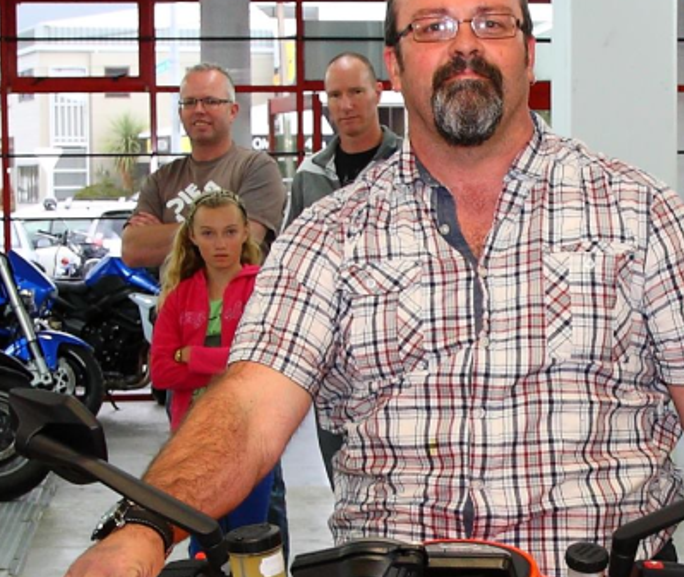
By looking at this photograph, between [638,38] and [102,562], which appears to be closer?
[102,562]

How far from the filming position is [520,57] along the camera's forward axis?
6.93 feet

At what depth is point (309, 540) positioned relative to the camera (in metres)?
6.84

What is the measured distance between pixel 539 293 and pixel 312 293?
0.29 m

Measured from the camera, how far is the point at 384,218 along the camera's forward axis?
2.16 metres

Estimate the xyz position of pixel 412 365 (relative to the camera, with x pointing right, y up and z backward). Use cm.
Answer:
(9, -10, -204)

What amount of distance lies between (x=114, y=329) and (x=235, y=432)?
8729mm

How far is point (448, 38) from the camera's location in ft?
6.82

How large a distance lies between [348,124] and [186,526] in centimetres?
384

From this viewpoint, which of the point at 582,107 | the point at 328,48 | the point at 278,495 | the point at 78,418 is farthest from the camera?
the point at 328,48

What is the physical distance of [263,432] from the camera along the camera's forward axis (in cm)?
199

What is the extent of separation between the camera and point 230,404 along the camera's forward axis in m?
1.98

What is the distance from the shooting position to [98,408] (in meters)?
9.78

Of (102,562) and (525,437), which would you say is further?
(525,437)

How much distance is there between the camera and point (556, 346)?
6.56 feet

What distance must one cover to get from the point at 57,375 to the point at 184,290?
414 centimetres

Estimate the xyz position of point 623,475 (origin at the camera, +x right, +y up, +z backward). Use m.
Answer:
(0.35, -0.24, -1.98)

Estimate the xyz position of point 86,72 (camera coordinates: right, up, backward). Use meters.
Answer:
(-2.16, 1.83, -13.60)

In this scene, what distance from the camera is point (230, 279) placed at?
16.3 ft

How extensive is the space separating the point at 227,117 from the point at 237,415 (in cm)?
362

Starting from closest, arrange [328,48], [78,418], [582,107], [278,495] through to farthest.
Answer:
[78,418] < [278,495] < [582,107] < [328,48]

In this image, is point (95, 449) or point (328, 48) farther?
point (328, 48)

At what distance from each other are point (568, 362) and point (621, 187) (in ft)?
0.91
